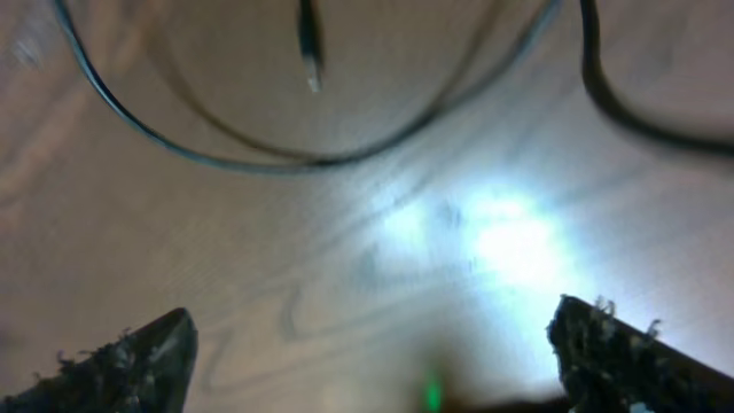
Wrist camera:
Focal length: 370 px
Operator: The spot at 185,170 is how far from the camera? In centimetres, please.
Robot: ~24.2 centimetres
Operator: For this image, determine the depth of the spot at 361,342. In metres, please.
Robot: ~0.296 metres
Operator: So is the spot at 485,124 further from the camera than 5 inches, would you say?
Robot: yes
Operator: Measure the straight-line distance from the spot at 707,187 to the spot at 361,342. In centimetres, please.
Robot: ~24.0 centimetres
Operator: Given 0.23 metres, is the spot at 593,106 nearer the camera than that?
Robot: yes
